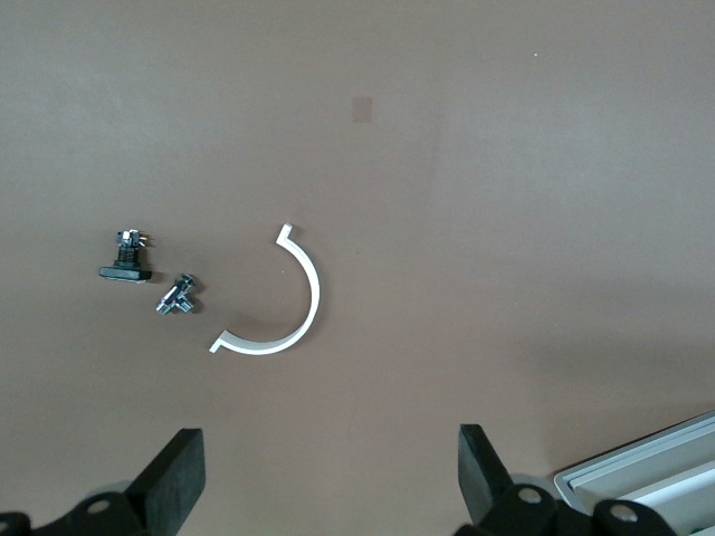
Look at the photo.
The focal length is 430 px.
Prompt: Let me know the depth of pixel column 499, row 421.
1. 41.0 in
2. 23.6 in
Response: 2.

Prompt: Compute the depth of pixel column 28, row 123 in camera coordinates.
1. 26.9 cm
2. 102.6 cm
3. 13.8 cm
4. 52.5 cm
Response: 4.

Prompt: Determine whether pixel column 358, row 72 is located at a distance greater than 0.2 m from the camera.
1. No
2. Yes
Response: 2.

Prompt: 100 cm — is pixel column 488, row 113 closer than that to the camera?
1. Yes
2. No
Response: 1.

